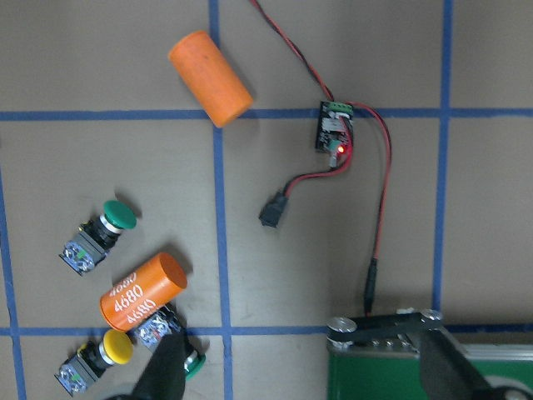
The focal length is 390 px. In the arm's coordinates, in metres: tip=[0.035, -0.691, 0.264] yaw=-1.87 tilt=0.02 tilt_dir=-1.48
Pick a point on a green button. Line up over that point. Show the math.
Green button: pixel (119, 214)
Going straight down, the gripper lands at: (278, 227)
Error right in the image ≈ -0.163 m
Error up in the image ≈ 0.023 m
Image right, in the arm's axes = (cos(yaw), sin(yaw)) = (cos(-1.87), sin(-1.87)) = (-0.295, -0.956)
Image up, in the arm's axes = (-sin(yaw), cos(yaw)) = (0.956, -0.295)
Move = error right · image right + error up · image up = -0.163 · (-0.295, -0.956) + 0.023 · (0.956, -0.295) = (0.070, 0.149) m
New position = tip + move = (0.035, -0.691) + (0.070, 0.149) = (0.105, -0.542) m
Distance to move = √(0.070² + 0.149²) = 0.165 m
Lined up before moving (within 0.02 m)? 0.165 ≥ 0.02, so no
